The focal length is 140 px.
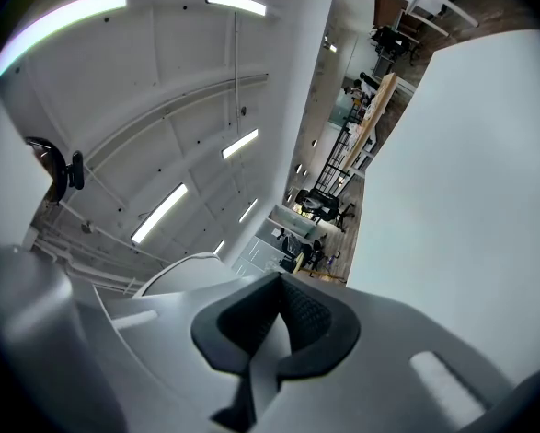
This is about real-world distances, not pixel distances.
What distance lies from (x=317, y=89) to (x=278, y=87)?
11.207 feet

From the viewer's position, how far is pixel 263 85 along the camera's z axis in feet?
9.231

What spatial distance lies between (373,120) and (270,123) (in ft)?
11.704

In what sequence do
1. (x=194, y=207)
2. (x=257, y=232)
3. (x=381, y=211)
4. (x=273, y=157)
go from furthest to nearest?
(x=257, y=232)
(x=273, y=157)
(x=194, y=207)
(x=381, y=211)

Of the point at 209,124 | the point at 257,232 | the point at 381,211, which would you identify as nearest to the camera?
the point at 381,211

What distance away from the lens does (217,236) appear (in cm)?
579.3

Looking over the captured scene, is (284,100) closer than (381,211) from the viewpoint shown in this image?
No

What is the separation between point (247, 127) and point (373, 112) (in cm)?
345.9

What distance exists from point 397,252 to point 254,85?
3.973 meters

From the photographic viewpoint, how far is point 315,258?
296.0 centimetres

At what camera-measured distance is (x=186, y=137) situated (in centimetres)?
224.8

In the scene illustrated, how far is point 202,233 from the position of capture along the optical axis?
15.404 ft

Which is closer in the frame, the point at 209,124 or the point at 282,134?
the point at 209,124

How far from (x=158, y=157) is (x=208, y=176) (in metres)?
1.540

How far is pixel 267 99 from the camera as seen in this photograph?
3160 millimetres

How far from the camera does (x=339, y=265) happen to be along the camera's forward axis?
1.897 m

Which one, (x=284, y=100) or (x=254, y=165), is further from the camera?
(x=254, y=165)

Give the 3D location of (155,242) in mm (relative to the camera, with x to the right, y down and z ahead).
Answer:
(-2799, 677, 2927)

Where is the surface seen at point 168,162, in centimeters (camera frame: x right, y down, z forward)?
(-193.9, -98.6, 224.1)

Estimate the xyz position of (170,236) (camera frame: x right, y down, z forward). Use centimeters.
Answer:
(-263.6, 55.2, 331.6)

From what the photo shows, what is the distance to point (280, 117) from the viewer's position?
3.436 m

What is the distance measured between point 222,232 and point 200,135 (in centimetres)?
424.3

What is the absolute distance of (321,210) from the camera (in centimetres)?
242.7
